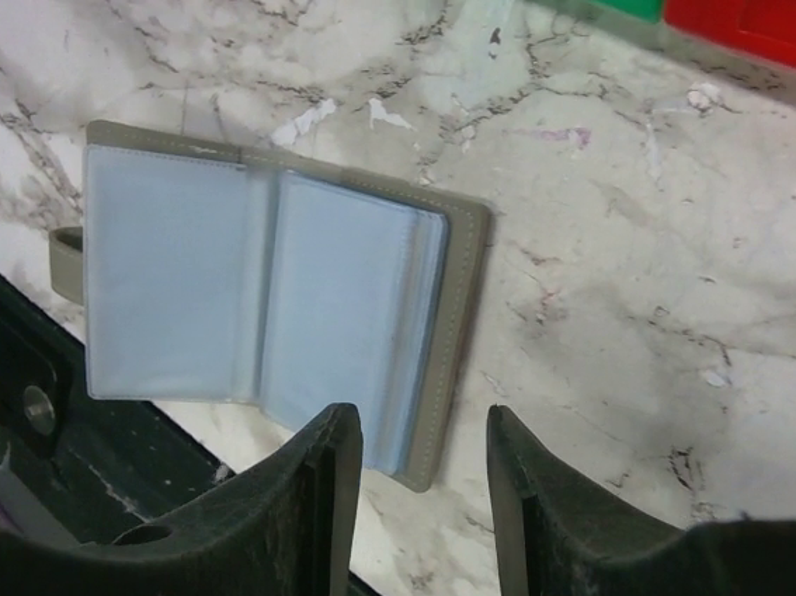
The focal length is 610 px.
How wide is the card holder at (280, 267) from the gripper's point of view? Answer in a sentence.

The physical width of the card holder at (280, 267) comes out to 13.1cm.

